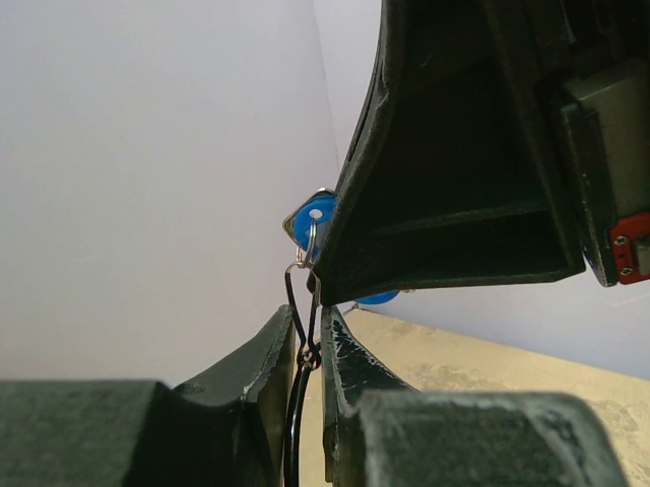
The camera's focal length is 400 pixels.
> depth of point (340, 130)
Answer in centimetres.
About 85.5 cm
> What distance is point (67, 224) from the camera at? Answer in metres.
About 0.535 m
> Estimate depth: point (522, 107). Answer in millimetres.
About 73 mm
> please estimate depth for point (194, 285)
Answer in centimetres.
About 67.1 cm
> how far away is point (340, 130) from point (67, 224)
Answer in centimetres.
About 54.6 cm
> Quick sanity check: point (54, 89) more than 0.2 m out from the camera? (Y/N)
Y
